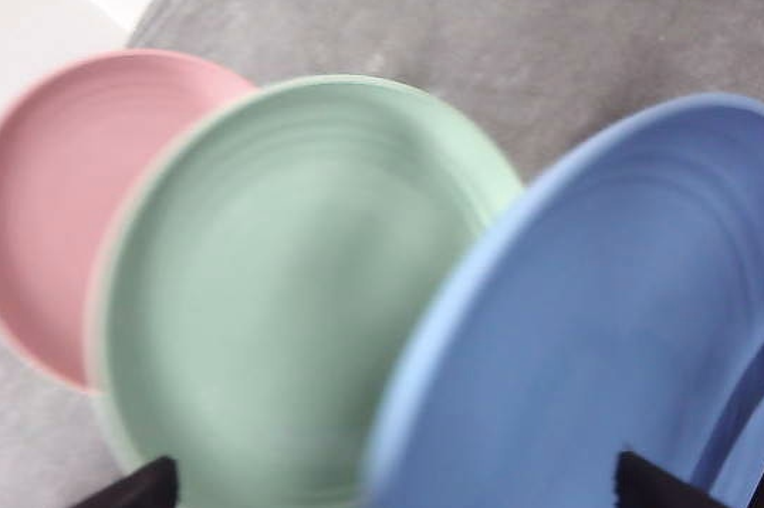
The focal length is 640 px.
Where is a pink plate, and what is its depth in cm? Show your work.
Pixel: (63, 156)
Opposite edges: (0, 329), (157, 50)
Size in the image = sqrt((157 - 0)^2 + (329 - 50)^2) = 320 px
Actual size: about 17.1 cm
Depth = focal length * actual size / size in the image = 640 * 17.1 / 320 = 34.2 cm
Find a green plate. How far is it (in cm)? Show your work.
Pixel: (284, 246)
Opposite edges: (181, 497), (379, 80)
Size in the image = sqrt((379 - 181)^2 + (497 - 80)^2) = 462 px
Actual size: about 17.6 cm
Depth = focal length * actual size / size in the image = 640 * 17.6 / 462 = 24.4 cm
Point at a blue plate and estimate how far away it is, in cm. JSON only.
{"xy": [646, 305], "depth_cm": 18.2}
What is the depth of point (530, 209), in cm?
11.9
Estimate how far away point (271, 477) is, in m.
0.27
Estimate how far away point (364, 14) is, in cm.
51.7
